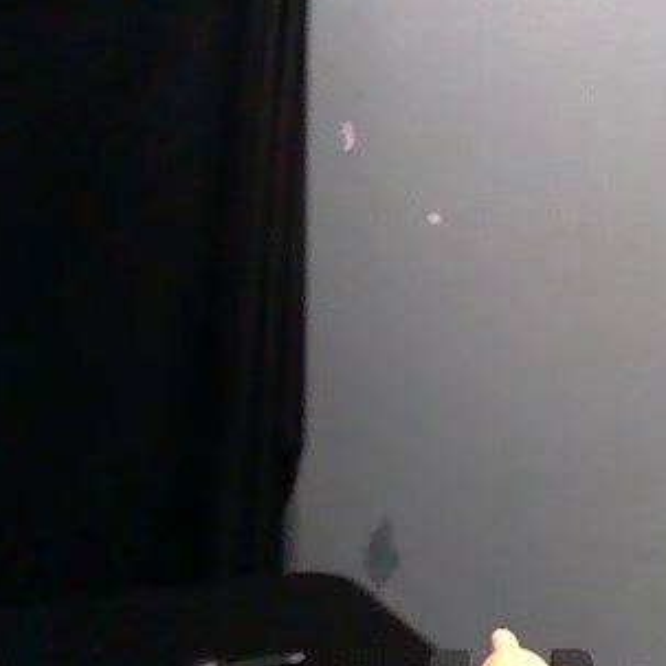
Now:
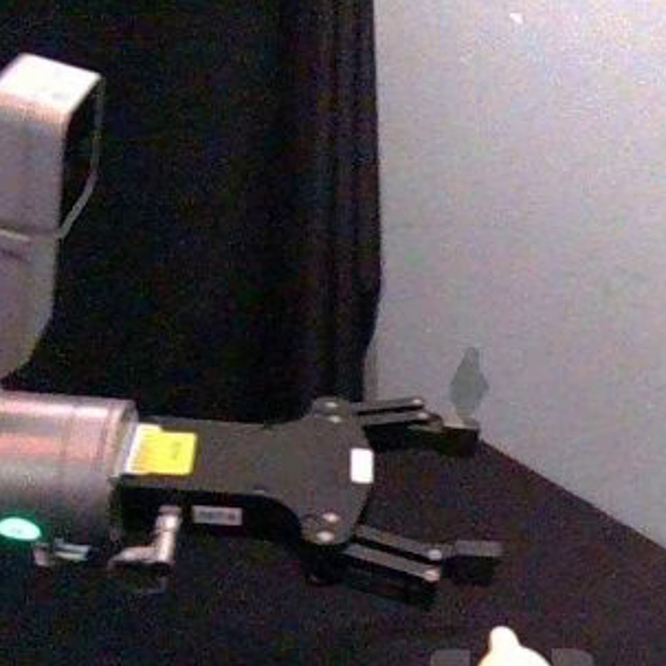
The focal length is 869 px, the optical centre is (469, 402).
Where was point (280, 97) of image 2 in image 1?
[213, 258]
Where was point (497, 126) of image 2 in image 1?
[417, 312]
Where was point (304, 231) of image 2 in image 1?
[230, 387]
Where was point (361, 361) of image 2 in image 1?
[283, 512]
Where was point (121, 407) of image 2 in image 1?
out of view
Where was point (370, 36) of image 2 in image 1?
[304, 203]
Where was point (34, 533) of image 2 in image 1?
out of view
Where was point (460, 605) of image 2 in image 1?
out of view
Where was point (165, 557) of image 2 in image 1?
out of view
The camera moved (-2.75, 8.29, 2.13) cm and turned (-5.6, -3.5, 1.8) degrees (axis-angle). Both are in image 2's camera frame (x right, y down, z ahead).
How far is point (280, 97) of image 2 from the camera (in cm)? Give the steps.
Same point in image 1: (213, 258)
Lens distortion: small
Without the rotation = (213, 258) rotated by (5.6, 3.5, -1.8) degrees = (259, 180)
Parallax in y = 180 - 97 = 83 px
Pixels from centre = 180 - 402 = -222 px
Depth = (focal length * move down - pixels from centre * move ahead) / parallax = (869 * 8.29 - (-222) * 2.13) / 83 = (7204.01 - (-472.86)) / 83 = 7676.87 / 83 = 92.5 cm
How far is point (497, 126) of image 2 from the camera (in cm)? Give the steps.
Same point in image 1: (417, 312)
Lens distortion: small
Without the rotation = (417, 312) rotated by (5.6, 3.5, -1.8) degrees = (466, 226)
Parallax in y = 226 - 126 = 100 px
Pixels from centre = 226 - 402 = -176 px
Depth = (focal length * move down - pixels from centre * move ahead) / parallax = (869 * 8.29 - (-176) * 2.13) / 100 = (7204.01 - (-374.88)) / 100 = 7578.89 / 100 = 75.8 cm
